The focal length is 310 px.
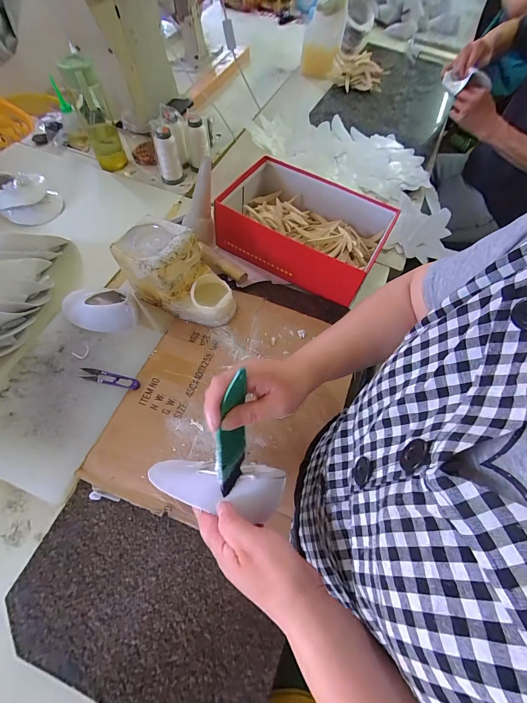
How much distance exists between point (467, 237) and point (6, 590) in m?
1.417

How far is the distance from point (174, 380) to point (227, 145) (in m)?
0.765

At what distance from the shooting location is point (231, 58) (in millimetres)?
1091

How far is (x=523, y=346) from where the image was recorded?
0.191m

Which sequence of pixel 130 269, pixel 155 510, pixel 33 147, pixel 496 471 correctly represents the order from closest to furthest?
pixel 496 471
pixel 155 510
pixel 130 269
pixel 33 147

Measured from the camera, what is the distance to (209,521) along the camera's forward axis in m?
0.293

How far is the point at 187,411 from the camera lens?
48.7 centimetres

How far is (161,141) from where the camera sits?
71.6cm

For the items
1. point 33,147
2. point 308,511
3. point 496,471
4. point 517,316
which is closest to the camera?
point 496,471

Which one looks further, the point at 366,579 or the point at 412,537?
the point at 366,579

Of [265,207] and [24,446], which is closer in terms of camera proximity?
[24,446]

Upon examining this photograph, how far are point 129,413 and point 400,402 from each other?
16.17 inches

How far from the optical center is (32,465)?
0.446 meters

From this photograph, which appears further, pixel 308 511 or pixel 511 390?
pixel 308 511

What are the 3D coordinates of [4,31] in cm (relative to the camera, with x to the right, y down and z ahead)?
(-146.4, -180.5, 172.9)

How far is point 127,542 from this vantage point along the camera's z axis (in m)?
0.417

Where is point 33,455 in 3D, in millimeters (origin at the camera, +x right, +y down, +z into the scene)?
(-338, 153, 452)

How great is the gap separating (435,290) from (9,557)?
0.638 m

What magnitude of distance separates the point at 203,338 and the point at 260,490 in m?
0.305

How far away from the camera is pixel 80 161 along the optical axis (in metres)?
0.825

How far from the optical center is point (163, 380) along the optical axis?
0.513 metres

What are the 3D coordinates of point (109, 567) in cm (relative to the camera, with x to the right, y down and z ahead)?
(-20.3, 28.5, 40.4)

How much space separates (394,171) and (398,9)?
1231mm
